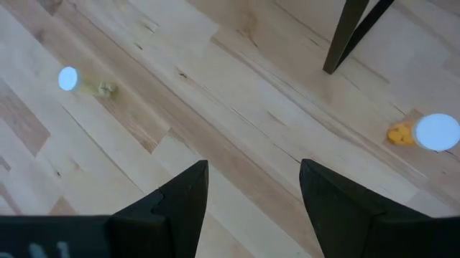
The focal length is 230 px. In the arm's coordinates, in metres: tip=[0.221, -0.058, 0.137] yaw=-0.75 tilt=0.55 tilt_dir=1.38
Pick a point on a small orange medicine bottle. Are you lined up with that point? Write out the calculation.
Small orange medicine bottle: at (432, 132)
Going straight down, the gripper lands at: (285, 160)
Gap right in the image: about 0.108 m
Gap up in the image: about 0.022 m
Image right, in the arm's axes = (cos(yaw), sin(yaw)) = (cos(-0.75), sin(-0.75)) = (0.732, -0.682)
Image up, in the arm's axes = (-sin(yaw), cos(yaw)) = (0.682, 0.732)
Move = gap right * image right + gap up * image up = 0.108 * (0.732, -0.682) + 0.022 * (0.682, 0.732) = (0.094, -0.058) m
New position = tip + move = (0.221, -0.058) + (0.094, -0.058) = (0.315, -0.116) m
Distance to move = sqrt(0.094^2 + (-0.058)^2) = 0.110 m
Lined up (within 0.02 m)? 0.110 >= 0.02, so no
